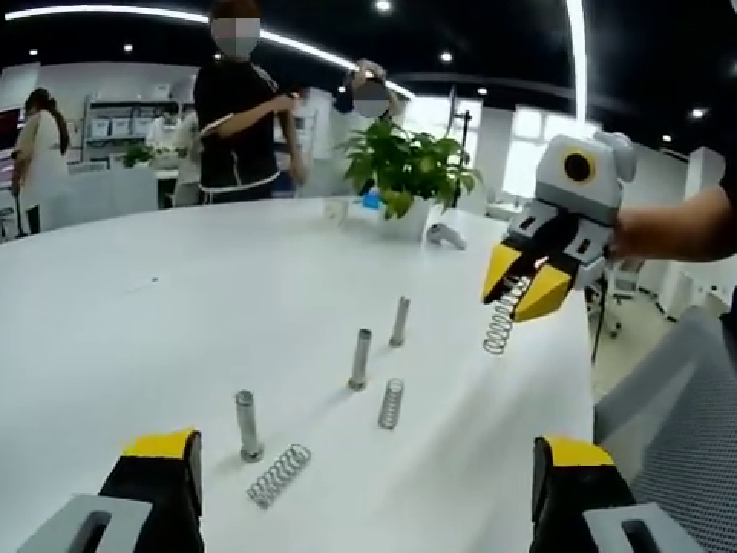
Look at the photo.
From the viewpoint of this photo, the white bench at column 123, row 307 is 0.34 meters away.
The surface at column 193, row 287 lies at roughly 0.43 meters from the camera.
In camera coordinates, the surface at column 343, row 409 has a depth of 0.25 meters.
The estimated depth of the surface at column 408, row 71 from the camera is 4.63 meters.
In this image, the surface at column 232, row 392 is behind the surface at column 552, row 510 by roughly 0.19 meters.
